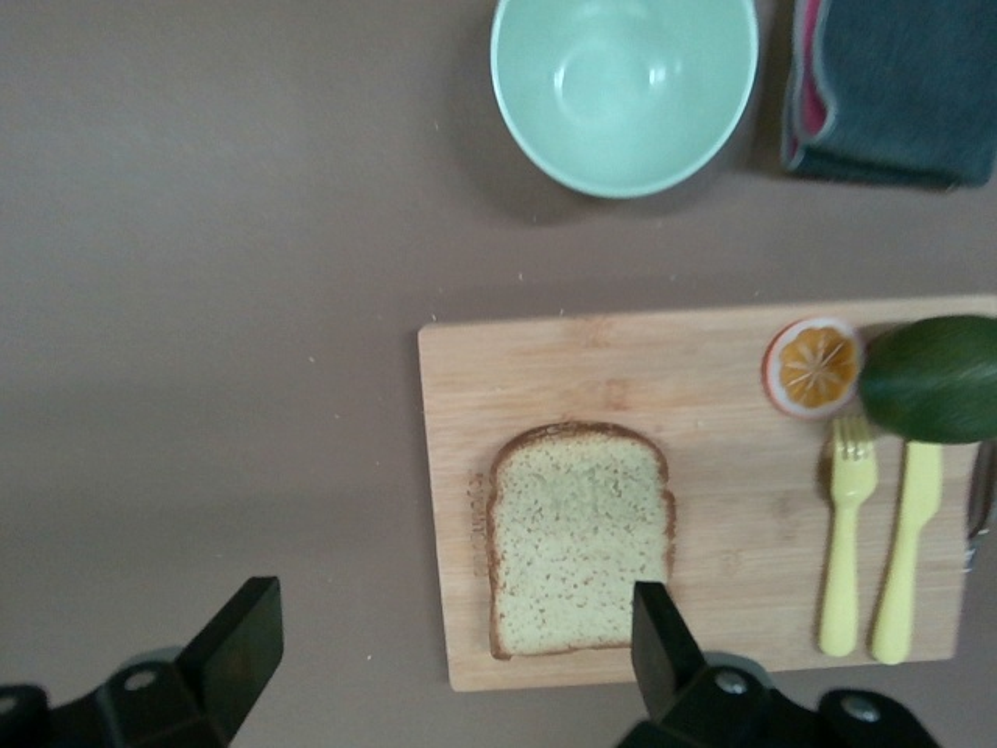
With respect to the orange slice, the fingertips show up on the left side of the frame.
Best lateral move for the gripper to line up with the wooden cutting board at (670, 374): right.
